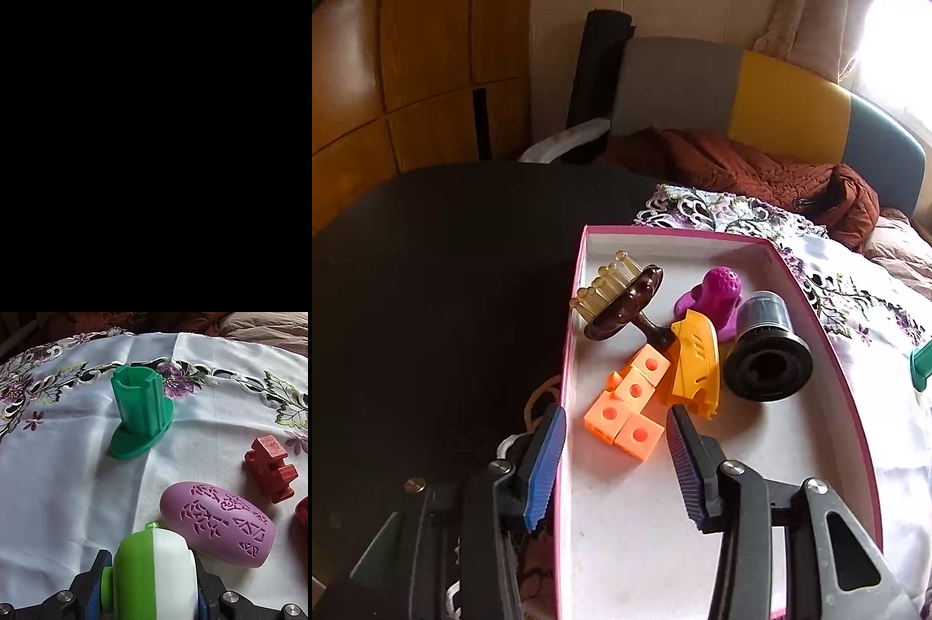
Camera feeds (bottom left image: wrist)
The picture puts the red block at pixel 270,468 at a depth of 0.131 m.
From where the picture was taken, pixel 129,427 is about 0.172 m away.
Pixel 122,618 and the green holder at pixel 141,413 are 0.129 m apart.
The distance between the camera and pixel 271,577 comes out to 0.110 m.
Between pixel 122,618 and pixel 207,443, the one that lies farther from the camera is pixel 207,443.
